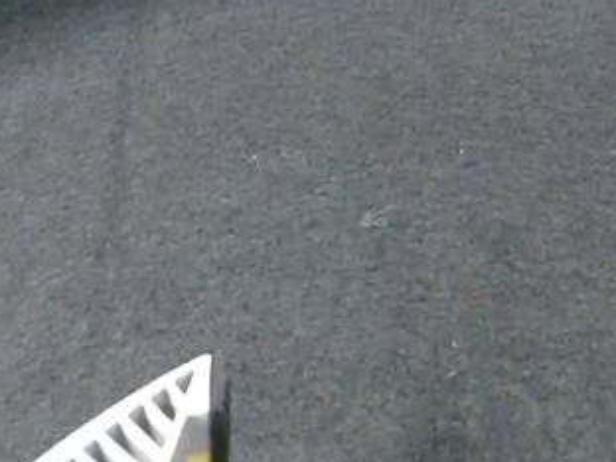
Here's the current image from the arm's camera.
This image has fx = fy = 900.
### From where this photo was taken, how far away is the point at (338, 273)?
around 0.194 metres

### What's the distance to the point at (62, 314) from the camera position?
around 0.212 metres

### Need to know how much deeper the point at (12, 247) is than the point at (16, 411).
around 0.039 metres

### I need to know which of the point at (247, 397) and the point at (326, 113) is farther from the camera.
the point at (326, 113)

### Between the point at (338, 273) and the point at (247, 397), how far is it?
around 0.034 metres

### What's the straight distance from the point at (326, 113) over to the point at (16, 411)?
around 0.105 metres

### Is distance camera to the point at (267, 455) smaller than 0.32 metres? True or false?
true

